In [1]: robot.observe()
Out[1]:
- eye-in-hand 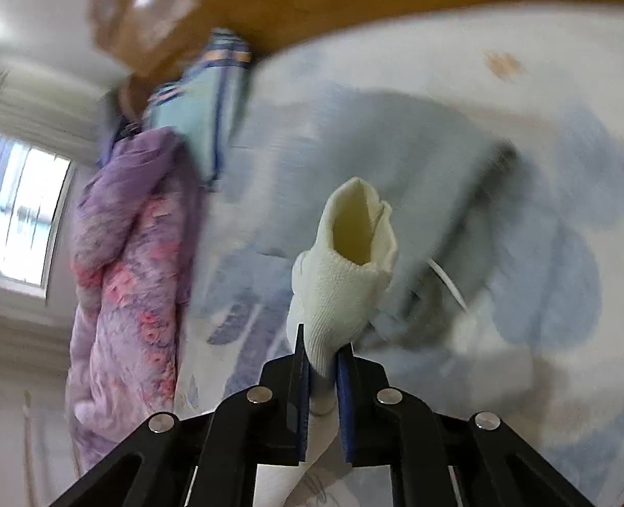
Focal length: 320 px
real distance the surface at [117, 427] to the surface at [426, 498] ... 40 in
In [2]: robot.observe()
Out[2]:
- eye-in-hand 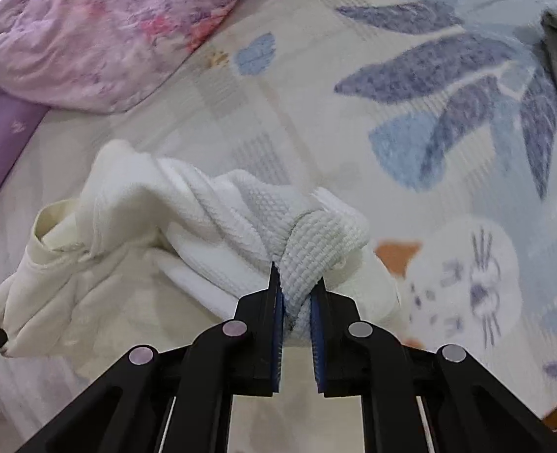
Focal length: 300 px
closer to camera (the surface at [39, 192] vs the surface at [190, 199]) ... the surface at [190, 199]
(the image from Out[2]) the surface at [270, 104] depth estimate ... 13 in
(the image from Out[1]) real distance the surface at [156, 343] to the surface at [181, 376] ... 4 in
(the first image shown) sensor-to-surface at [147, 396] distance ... 26 in
